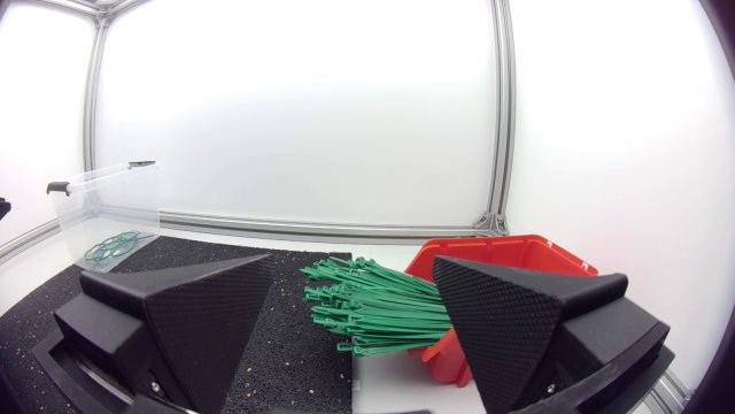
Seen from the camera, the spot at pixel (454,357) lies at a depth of 19.7 cm.
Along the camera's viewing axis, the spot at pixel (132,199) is 39.8 cm out.
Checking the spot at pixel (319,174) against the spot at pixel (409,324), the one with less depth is the spot at pixel (409,324).
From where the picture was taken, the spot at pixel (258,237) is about 60.0 cm away.
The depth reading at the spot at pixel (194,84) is 55.8 cm.
